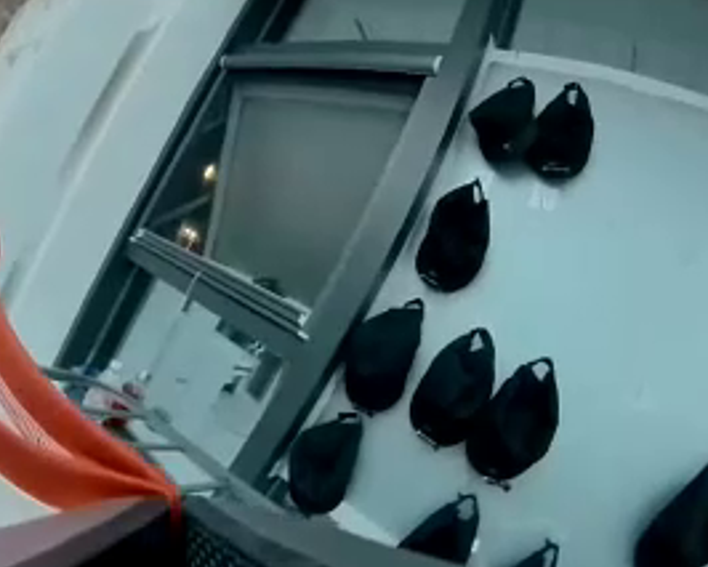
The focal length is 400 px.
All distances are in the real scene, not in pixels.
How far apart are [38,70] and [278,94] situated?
83.9 centimetres

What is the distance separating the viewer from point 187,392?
50.95 inches

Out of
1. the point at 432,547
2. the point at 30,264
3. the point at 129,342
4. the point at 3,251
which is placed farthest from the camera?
the point at 129,342

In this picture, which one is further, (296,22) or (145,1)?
(296,22)

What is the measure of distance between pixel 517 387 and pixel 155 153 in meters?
1.323

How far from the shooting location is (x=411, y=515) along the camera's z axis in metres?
0.854

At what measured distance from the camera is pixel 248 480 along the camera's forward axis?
2.842 feet

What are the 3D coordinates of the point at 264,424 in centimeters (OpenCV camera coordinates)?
(-19.0, 32.8, 89.8)

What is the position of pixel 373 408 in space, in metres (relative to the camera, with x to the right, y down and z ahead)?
(0.055, 0.281, 0.939)

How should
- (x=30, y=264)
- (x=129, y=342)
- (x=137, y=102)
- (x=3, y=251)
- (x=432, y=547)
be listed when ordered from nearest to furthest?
(x=432, y=547) → (x=3, y=251) → (x=30, y=264) → (x=137, y=102) → (x=129, y=342)

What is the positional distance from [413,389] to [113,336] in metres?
1.165

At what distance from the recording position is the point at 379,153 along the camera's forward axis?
4.042ft

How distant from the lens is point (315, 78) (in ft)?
4.307

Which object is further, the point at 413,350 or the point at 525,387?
the point at 413,350

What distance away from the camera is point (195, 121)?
135.9cm

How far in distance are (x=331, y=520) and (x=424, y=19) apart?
1.548 meters

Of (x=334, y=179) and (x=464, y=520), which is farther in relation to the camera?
(x=334, y=179)

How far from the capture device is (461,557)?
2.497ft

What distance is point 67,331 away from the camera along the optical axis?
1231 millimetres

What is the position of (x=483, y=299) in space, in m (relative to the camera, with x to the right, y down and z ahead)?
(0.288, 0.034, 0.960)

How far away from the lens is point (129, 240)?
1.303m

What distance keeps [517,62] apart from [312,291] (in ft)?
2.878

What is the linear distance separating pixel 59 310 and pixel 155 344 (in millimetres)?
396
